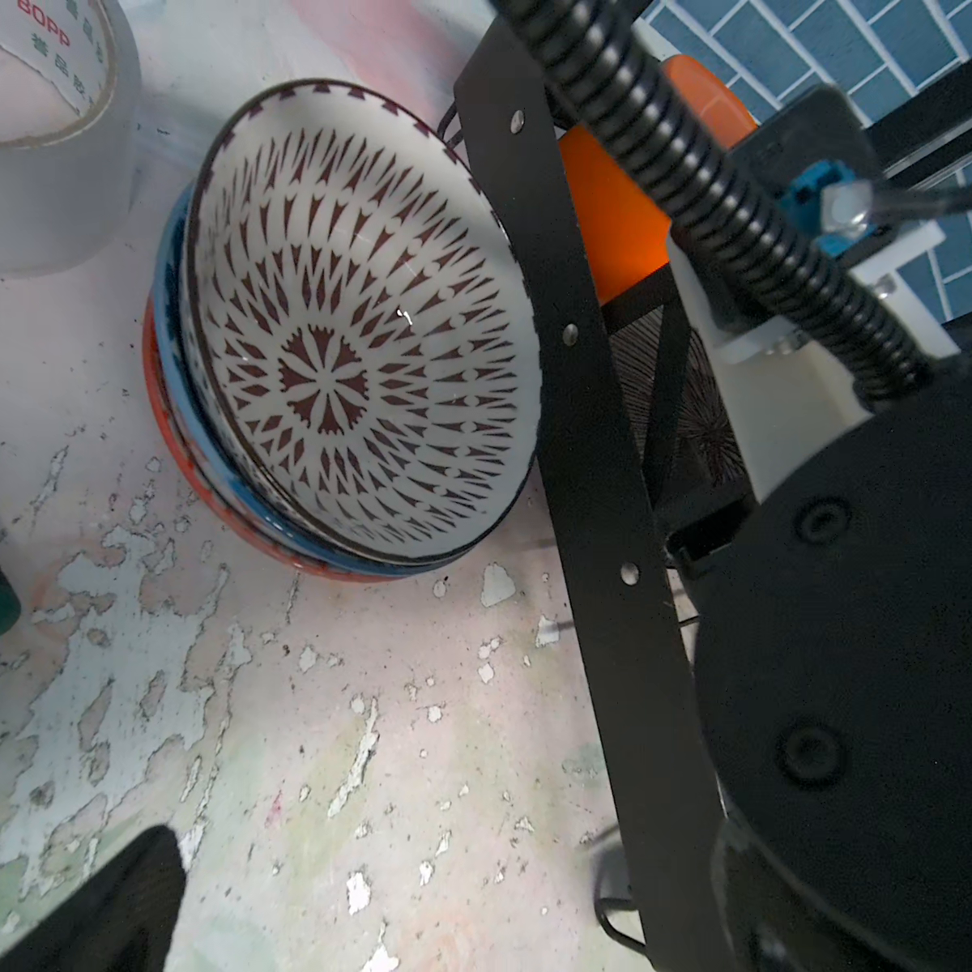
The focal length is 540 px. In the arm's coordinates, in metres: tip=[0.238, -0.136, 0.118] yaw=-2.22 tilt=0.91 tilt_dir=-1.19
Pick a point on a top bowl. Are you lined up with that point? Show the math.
Top bowl: pixel (358, 315)
Spot straight below the gripper: (253, 778)
Offset right in the picture ≈ 0.010 m
Offset up in the picture ≈ 0.141 m
Picture right, in the arm's axes = (cos(yaw), sin(yaw)) = (cos(-2.22), sin(-2.22)) = (-0.605, -0.797)
Picture up, in the arm's axes = (-sin(yaw), cos(yaw)) = (0.797, -0.605)
Move = offset right × picture right + offset up × picture up = 0.010 × (-0.605, -0.797) + 0.141 × (0.797, -0.605) = (0.106, -0.093) m
Target = tip + move = (0.238, -0.136) + (0.106, -0.093) = (0.344, -0.229) m
Distance to move = √(0.106² + (-0.093)²) = 0.141 m
Lined up (within 0.02 m)? 0.141 ≥ 0.02, so no
